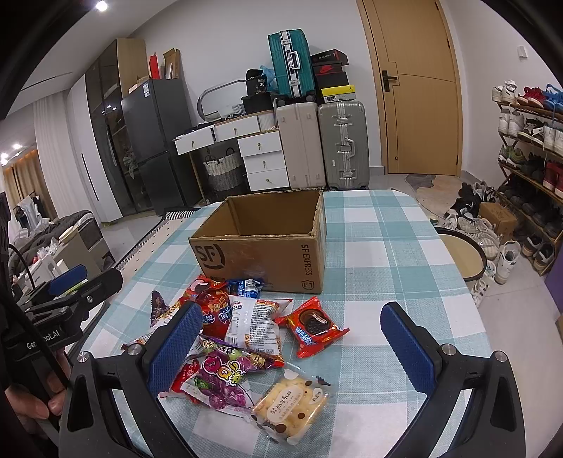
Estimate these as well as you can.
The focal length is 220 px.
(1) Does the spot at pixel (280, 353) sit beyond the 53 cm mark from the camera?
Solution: No.
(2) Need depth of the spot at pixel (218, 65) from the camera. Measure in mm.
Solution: 1539 mm.
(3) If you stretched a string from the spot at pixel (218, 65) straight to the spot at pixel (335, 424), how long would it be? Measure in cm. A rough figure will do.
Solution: 255 cm.
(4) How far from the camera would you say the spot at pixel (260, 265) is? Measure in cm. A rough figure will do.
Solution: 29 cm.
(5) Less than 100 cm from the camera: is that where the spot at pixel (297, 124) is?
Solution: No.
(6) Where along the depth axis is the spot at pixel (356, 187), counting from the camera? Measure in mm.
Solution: 1622 mm.
